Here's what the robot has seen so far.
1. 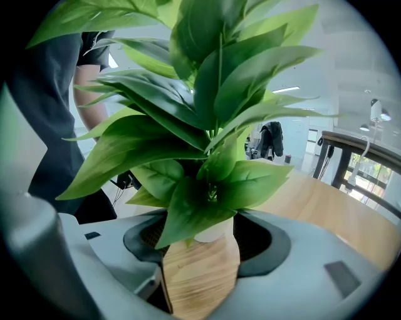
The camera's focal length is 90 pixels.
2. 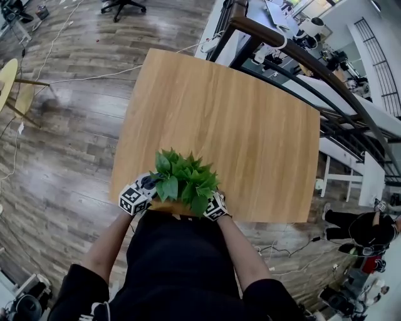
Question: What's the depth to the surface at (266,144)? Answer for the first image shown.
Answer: The z-distance from the camera to the surface at (266,144) is 160 centimetres.

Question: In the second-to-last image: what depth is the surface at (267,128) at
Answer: The range from the camera to the surface at (267,128) is 142 centimetres.

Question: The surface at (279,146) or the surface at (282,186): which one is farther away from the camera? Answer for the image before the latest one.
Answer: In terms of distance to the camera, between the surface at (279,146) and the surface at (282,186) the larger belongs to the surface at (279,146).

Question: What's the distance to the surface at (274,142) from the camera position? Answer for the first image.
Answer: The surface at (274,142) has a depth from the camera of 151 centimetres.

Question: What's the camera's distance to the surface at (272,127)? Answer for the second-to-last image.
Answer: The depth of the surface at (272,127) is 140 centimetres.

